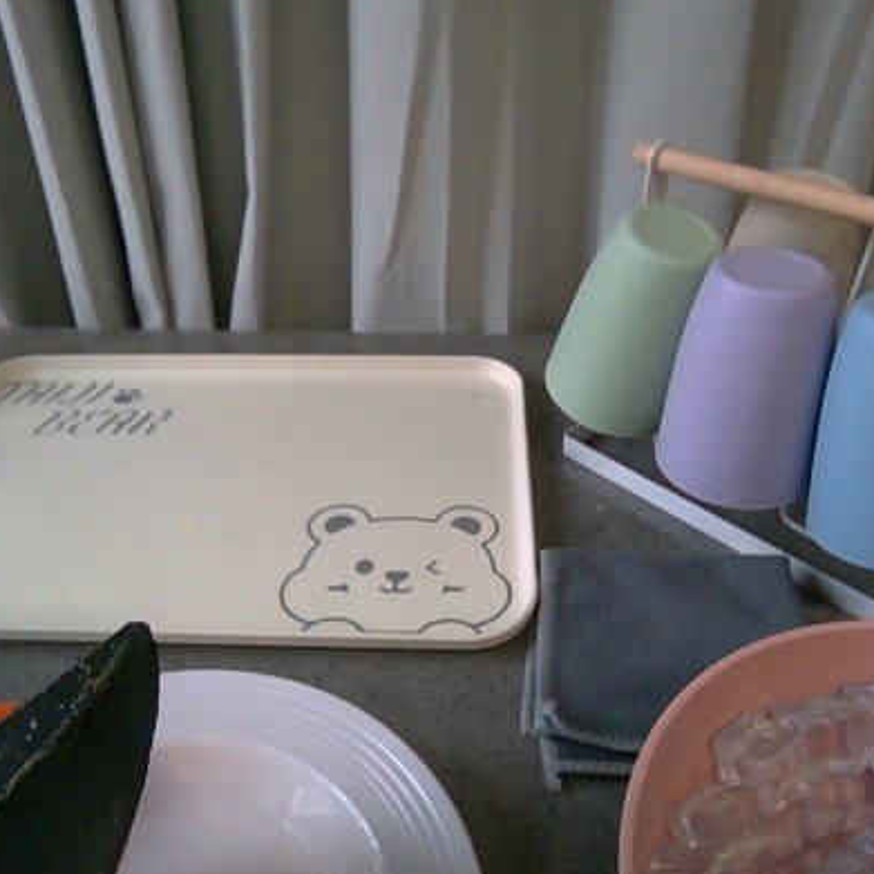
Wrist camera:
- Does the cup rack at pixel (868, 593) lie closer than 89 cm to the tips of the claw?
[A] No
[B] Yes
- B
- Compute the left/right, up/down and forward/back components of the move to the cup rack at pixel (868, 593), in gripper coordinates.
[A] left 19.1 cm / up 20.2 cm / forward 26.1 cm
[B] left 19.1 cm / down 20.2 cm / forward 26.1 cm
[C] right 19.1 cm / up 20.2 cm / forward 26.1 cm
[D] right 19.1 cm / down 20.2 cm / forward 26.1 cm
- D
